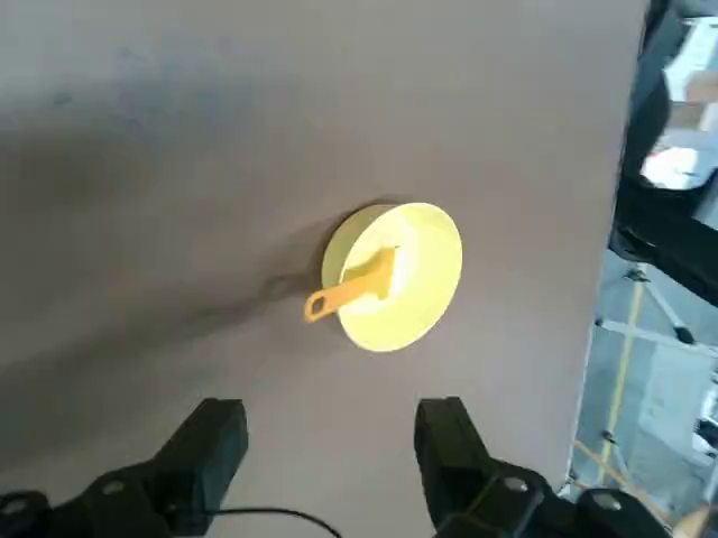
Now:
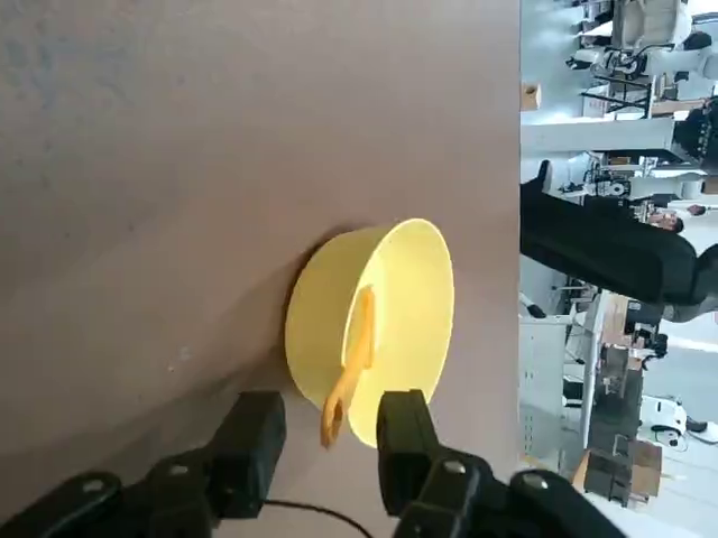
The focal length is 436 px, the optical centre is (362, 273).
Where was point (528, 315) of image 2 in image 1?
[675, 338]
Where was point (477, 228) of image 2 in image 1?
[541, 224]
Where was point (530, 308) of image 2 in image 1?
[678, 330]
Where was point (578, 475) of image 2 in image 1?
[686, 522]
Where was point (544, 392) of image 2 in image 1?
[671, 425]
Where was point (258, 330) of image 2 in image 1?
[306, 255]
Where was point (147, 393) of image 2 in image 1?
[233, 271]
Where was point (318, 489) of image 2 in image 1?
[334, 373]
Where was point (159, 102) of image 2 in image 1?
[264, 115]
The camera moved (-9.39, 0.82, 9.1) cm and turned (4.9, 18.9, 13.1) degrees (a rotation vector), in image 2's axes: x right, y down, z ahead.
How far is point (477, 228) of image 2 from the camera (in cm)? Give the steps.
In image 1: (541, 224)
Lens distortion: small
Corrected for the turn = (541, 224) rotated by (-4.9, -18.9, -13.1) degrees = (378, 243)
Parallax in x = 378 − 477 = -99 px
Pixels from centre = 378 − 362 = 16 px
Depth = (focal length × move right − pixels from centre × move ahead) / parallax = (436 × (-9.39) − 16 × 9.1) / (-99) = (-4094.04 − 145.6) / (-99) = -4239.64 / (-99) = 42.8 cm
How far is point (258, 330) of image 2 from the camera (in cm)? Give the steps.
In image 1: (306, 255)
Lens distortion: small
Corrected for the turn = (306, 255) rotated by (-4.9, -18.9, -13.1) degrees = (150, 325)
Parallax in x = 150 − 258 = -108 px
Pixels from centre = 150 − 362 = -212 px
Depth = (focal length × move right − pixels from centre × move ahead) / parallax = (436 × (-9.39) − (-212) × 9.1) / (-108) = (-4094.04 − (-1929.2)) / (-108) = -2164.84 / (-108) = 20.0 cm
